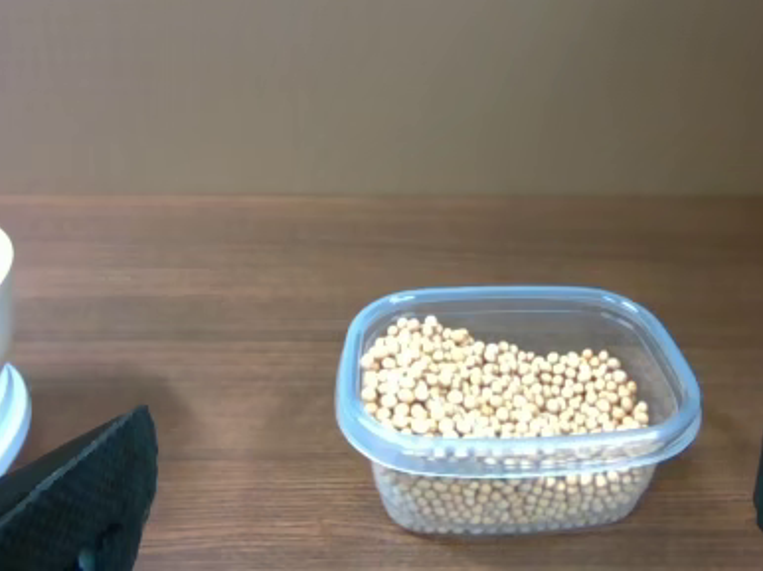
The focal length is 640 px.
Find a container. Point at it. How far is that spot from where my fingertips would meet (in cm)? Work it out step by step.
Where the fingertips would meet: pixel (466, 449), depth ~ 9.5 cm
Container: pixel (463, 485), depth ~ 26.3 cm
Ahead = object depth - fingertip depth = 26.3 - 9.5 = 16.8 cm
Right of the fingertips ~ -0.1 cm
Down from the fingertips ~ 7.6 cm
Straight-line distance = sqrt(ahead**2 + right**2 + down**2) = sqrt(16.8**2 + (-0.1)**2 + 7.6**2) = 18.4 cm
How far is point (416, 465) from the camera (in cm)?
24.8
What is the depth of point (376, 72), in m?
0.583
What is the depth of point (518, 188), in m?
0.650
